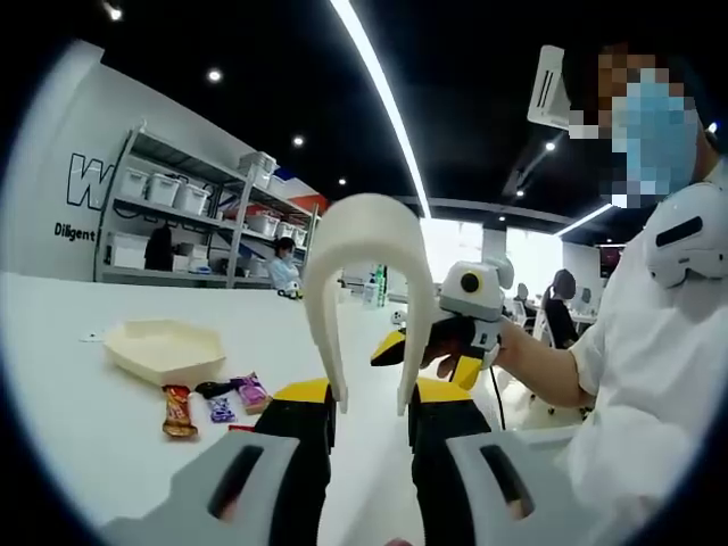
Please determine how far apart pixel x=386, y=460 and pixel x=295, y=292 are. [mm]
=> Approximately 1098 mm
At what distance from the camera does pixel x=295, y=292 appear? [mm]
=> Approximately 1198 mm
Tell me the distance from the viewpoint to pixel x=428, y=319. [mm]
=> Approximately 63 mm
Need depth of pixel x=187, y=325 from the camera. [mm]
=> Approximately 340 mm
Can you tell me whether pixel x=507, y=207 or pixel x=494, y=133 is closer to the camera?
=> Pixel x=494, y=133
Compare the depth of pixel x=386, y=460 and pixel x=470, y=94; which is closer to the camera?
=> Pixel x=386, y=460
